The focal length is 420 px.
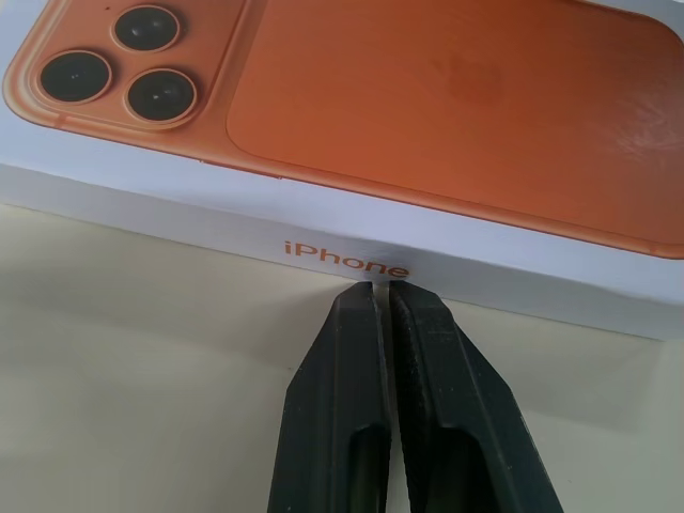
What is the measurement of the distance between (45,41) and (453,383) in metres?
0.11

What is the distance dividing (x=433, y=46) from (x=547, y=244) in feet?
0.17

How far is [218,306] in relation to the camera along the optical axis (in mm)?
100

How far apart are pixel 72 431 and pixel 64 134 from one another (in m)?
0.06

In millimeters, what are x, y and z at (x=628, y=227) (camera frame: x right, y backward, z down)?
(60, -86, -7)

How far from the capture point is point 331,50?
3.73 inches

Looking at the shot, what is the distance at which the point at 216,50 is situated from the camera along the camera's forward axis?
9.3cm

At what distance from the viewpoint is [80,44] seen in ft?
0.30

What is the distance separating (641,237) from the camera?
0.09m

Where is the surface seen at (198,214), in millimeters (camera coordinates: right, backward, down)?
(-29, -85, -9)

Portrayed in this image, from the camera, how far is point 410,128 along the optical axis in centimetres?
8.9

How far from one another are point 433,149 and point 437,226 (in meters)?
0.02

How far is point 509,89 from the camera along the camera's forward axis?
9.5cm

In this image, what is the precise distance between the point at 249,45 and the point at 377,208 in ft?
0.16

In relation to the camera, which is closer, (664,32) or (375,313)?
(375,313)

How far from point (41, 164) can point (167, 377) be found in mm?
52

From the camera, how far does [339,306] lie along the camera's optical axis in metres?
0.08

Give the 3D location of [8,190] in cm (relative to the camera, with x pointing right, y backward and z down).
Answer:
(-7.5, -9.3, -1.6)

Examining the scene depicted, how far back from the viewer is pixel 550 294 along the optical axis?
0.09m
